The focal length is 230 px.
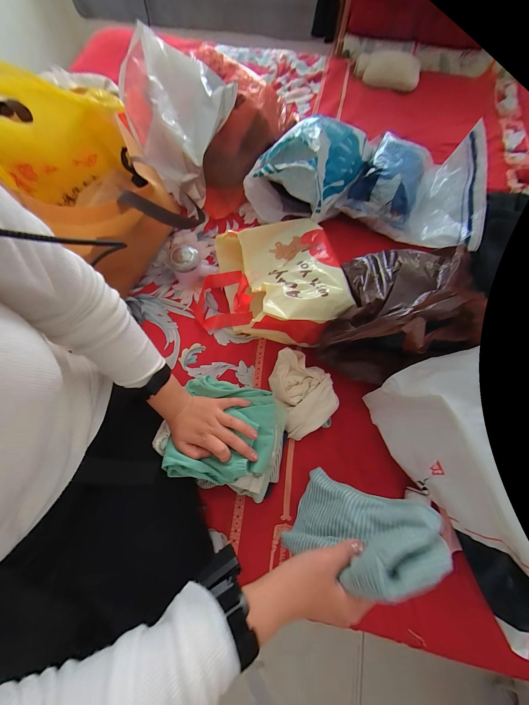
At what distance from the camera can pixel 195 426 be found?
0.397m

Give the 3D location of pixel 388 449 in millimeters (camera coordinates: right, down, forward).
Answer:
(239, 187, 454)

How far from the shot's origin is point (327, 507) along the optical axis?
350 millimetres

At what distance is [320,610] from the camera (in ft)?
0.816

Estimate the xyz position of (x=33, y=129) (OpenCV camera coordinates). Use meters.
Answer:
(-0.408, -0.395, 0.414)

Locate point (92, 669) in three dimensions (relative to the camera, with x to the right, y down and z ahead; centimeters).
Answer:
(-15.2, 28.0, 20.7)

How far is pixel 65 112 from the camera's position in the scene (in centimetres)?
39.9

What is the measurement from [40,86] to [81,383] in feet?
1.550

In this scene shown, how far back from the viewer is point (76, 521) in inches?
13.61

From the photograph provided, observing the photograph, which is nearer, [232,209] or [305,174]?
[305,174]

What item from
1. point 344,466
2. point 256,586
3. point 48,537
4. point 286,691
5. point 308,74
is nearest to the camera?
point 256,586

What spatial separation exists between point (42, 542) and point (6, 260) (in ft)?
1.215

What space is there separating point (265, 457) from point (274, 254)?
0.454 m

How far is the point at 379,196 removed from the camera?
0.592 m

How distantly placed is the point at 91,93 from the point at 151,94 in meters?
0.189

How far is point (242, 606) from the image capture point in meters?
0.242

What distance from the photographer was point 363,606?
248 millimetres

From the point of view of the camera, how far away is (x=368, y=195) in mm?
600

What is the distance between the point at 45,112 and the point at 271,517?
0.811 meters

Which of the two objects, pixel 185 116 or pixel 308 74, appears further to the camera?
pixel 308 74

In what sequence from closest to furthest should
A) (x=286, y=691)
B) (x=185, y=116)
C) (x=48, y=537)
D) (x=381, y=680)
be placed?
(x=48, y=537) → (x=185, y=116) → (x=286, y=691) → (x=381, y=680)

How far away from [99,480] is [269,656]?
874mm

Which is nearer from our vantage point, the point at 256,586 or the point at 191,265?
the point at 256,586
